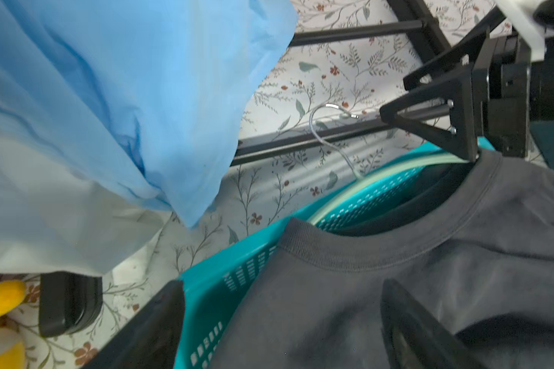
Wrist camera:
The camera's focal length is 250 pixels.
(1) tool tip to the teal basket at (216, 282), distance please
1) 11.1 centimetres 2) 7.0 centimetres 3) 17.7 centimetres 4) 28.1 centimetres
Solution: 1
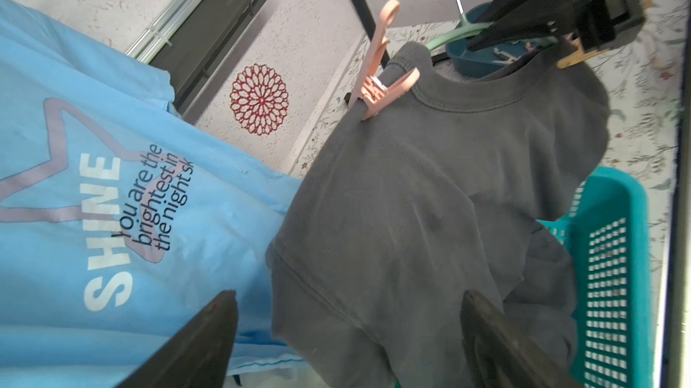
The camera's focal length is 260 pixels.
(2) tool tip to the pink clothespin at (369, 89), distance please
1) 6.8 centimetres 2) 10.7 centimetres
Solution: 2
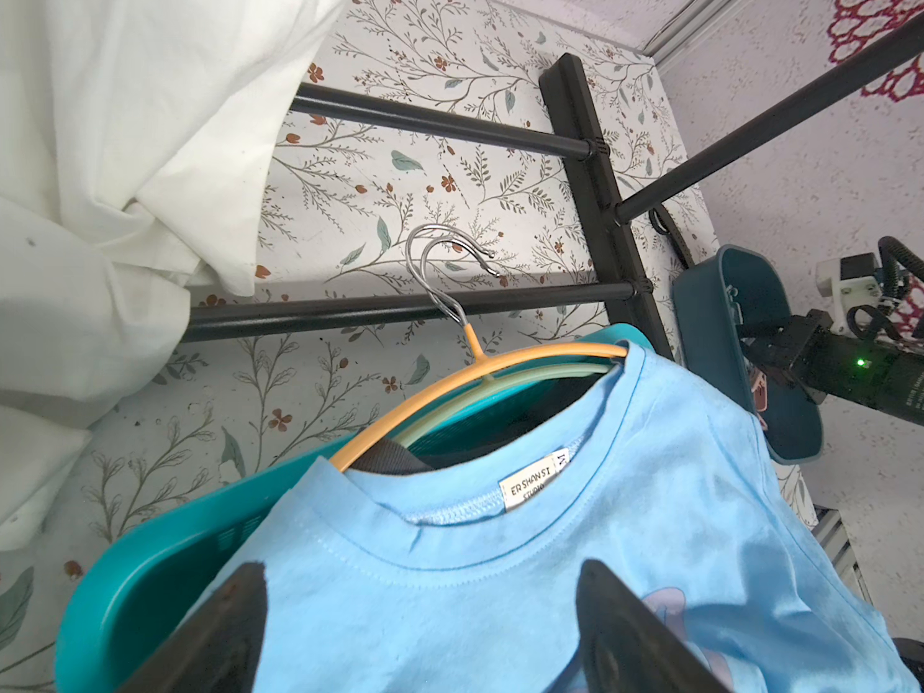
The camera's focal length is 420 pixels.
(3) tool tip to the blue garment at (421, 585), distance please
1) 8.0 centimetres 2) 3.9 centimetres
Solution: 1
